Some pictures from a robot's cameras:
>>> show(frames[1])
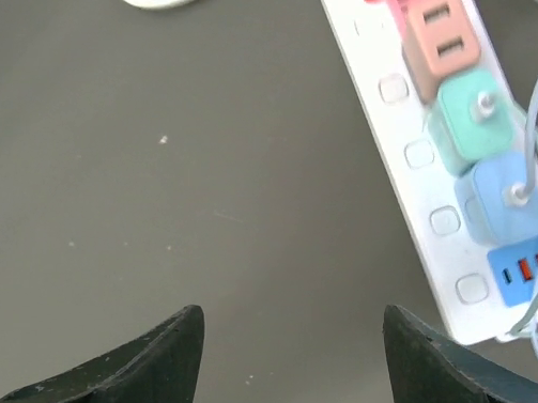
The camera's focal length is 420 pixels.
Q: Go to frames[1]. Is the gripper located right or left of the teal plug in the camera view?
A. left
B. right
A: A
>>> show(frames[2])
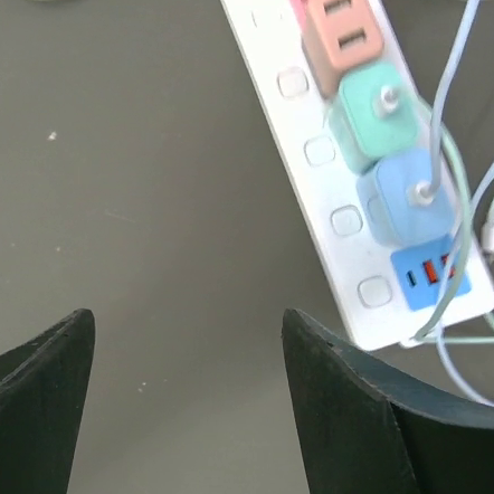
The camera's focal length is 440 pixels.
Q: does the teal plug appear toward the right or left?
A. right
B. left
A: A
